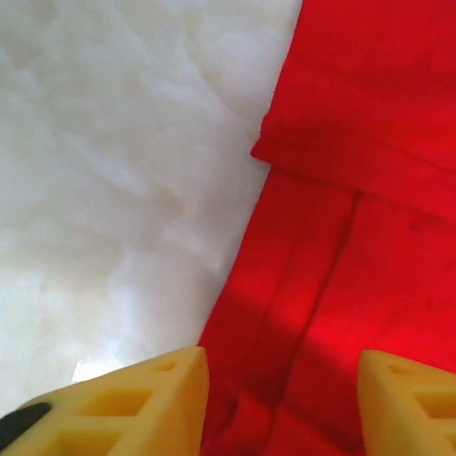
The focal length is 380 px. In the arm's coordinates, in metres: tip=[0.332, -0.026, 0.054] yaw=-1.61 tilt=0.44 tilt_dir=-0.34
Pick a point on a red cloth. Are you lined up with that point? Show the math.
Red cloth: pixel (420, 227)
Spot straight below the gripper: (268, 327)
Offset right in the picture ≈ 0.053 m
Offset up in the picture ≈ 0.035 m
Picture right, in the arm's axes = (cos(yaw), sin(yaw)) = (cos(-1.61), sin(-1.61)) = (-0.039, -0.999)
Picture up, in the arm's axes = (-sin(yaw), cos(yaw)) = (0.999, -0.039)
Move = offset right × picture right + offset up × picture up = 0.053 × (-0.039, -0.999) + 0.035 × (0.999, -0.039) = (0.033, -0.054) m
New position = tip + move = (0.332, -0.026) + (0.033, -0.054) = (0.365, -0.080) m
Distance to move = √(0.033² + (-0.054)²) = 0.063 m
Lined up (within 0.02 m)? 0.063 ≥ 0.02, so no
